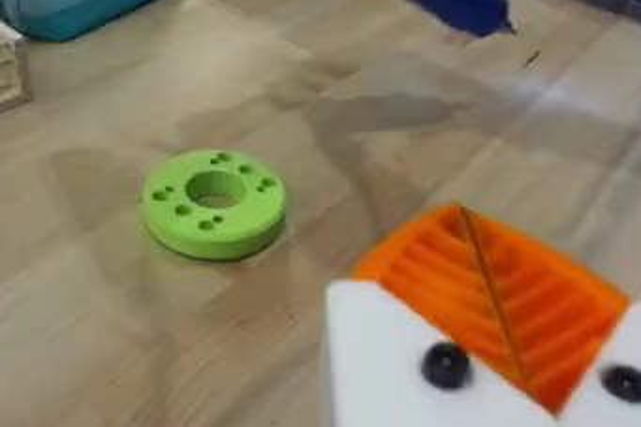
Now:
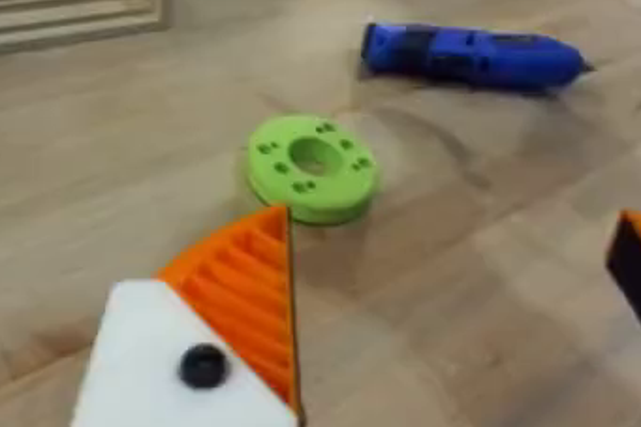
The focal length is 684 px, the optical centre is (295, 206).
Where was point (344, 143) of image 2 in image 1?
[243, 169]
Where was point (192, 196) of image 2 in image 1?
[93, 265]
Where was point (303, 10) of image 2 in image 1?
[172, 50]
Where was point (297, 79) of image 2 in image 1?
[181, 119]
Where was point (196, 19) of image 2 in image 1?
[62, 84]
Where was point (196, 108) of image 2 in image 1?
[78, 173]
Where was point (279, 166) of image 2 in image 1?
[180, 209]
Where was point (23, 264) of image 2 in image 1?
out of view
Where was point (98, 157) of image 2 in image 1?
out of view
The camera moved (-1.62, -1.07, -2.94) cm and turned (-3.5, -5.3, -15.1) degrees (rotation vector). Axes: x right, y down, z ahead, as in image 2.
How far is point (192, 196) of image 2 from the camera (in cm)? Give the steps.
Match in image 1: (93, 265)
Lens distortion: small
Corrected for the turn = (93, 265) rotated by (3.5, 5.3, 15.1) degrees = (157, 178)
Disparity in x = 157 − 192 = -35 px
Pixels from centre = 157 − 295 = -138 px
Depth = (focal length × move right − pixels from centre × move ahead) ÷ disparity = (684 × (-1.62) − (-138) × (-2.94)) ÷ (-35) = (-1108.08 − 405.72) ÷ (-35) = -1513.8 ÷ (-35) = 43.3 cm
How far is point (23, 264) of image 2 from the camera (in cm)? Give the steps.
Match in image 1: out of view, so can't triangulate
Estimated depth ≈ 36.7 cm
